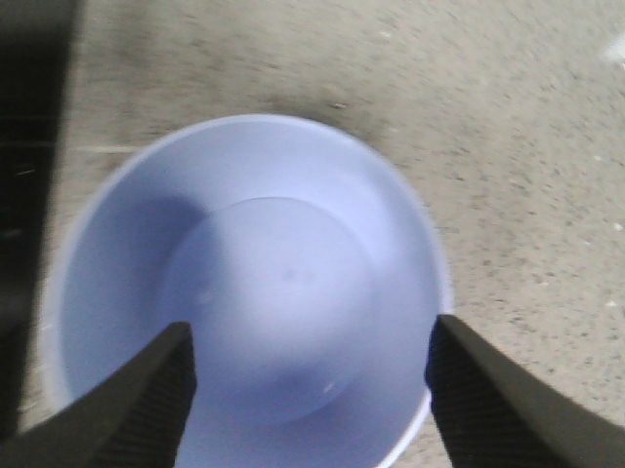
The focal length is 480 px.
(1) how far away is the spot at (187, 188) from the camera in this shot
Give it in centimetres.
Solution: Maybe 22 centimetres.
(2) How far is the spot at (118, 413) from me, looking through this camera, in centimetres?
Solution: About 8 centimetres from the camera.
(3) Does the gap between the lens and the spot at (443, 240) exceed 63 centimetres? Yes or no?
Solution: No
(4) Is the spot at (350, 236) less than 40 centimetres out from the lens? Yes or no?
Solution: Yes
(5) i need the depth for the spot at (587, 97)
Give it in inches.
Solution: The camera is 10 inches from the spot at (587, 97).
